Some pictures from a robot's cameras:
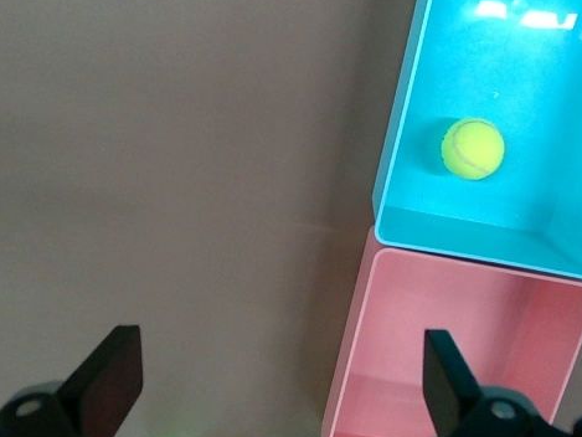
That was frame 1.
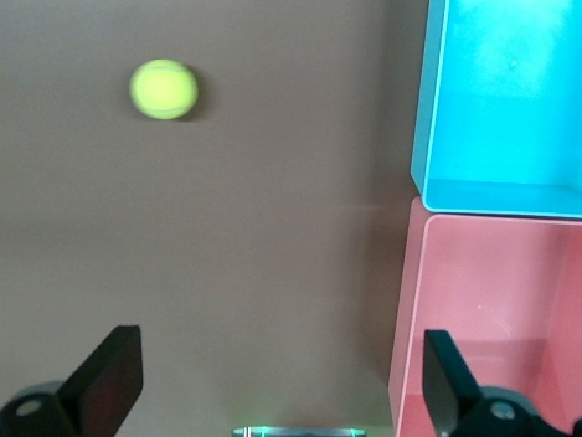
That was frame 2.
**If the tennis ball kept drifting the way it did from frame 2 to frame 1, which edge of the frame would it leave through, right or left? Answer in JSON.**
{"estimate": "right"}

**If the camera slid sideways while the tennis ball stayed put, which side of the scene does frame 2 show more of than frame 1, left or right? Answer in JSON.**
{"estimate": "right"}

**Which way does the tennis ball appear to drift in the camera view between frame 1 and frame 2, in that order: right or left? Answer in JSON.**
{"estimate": "left"}

